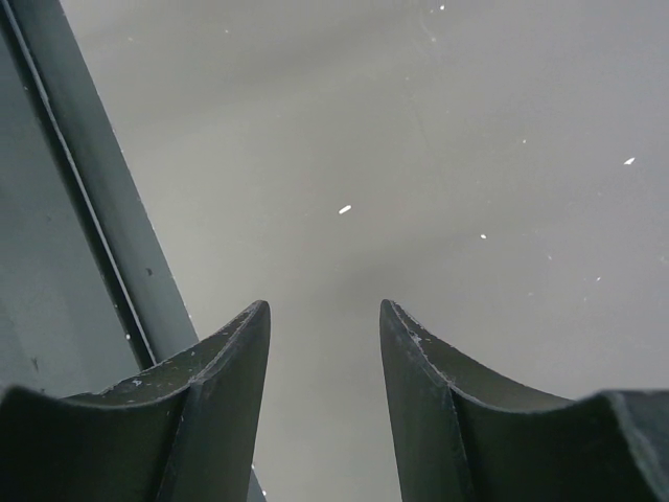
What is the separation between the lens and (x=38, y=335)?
10.04 inches

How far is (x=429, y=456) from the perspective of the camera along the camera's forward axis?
79mm

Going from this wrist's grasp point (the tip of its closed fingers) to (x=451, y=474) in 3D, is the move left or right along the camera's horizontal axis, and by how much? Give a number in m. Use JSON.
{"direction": "right", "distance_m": 0.022}

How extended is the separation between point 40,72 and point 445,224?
0.924 feet

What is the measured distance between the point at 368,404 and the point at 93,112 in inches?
10.20

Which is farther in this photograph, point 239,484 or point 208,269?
point 208,269

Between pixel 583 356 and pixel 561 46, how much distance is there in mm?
201

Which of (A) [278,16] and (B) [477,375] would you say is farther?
(A) [278,16]

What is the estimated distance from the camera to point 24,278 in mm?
256

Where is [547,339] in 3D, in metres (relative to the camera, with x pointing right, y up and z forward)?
(0.137, -0.055, 0.262)

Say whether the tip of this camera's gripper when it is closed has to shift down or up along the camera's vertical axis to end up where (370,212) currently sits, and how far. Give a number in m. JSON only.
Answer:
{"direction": "up", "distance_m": 0.047}

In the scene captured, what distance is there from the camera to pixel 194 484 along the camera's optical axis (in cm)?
6.8

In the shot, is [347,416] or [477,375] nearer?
[477,375]

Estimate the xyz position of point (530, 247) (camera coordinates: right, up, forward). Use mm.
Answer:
(126, 5, 262)

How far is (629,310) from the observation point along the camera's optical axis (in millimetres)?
263

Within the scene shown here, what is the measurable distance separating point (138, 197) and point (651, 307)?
340 millimetres

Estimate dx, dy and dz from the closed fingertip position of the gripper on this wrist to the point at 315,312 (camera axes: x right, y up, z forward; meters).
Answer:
(-0.009, -0.017, 0.112)

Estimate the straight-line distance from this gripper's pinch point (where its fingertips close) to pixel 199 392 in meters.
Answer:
0.08

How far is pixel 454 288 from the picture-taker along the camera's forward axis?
0.26 m

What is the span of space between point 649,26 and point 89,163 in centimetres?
37.4

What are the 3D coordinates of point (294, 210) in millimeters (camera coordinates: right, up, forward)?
(-26, 28, 261)

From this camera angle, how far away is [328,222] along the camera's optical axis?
0.26 meters

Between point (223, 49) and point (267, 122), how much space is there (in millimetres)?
55

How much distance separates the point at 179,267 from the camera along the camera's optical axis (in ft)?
0.85

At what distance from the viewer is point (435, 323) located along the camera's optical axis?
0.26 m
